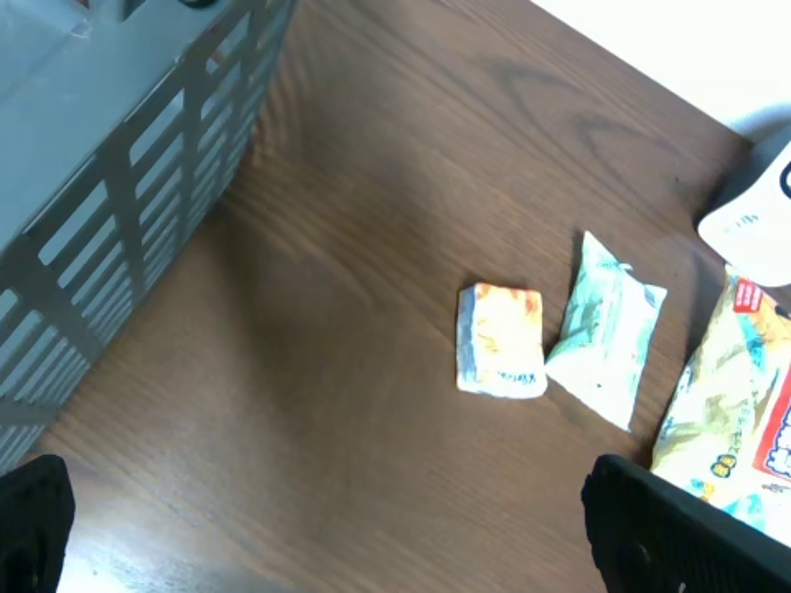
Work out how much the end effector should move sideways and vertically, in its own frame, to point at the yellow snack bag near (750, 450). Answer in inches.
right by 11.0 inches; down by 6.7 inches

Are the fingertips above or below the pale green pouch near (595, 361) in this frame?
below

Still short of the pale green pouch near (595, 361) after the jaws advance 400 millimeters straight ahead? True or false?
false

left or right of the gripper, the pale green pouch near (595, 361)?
right

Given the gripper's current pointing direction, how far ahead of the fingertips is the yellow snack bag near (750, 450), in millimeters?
198 millimeters

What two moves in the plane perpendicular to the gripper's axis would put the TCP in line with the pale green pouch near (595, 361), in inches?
right by 7.3 inches; down by 5.0 inches

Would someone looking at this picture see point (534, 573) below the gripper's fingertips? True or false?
true

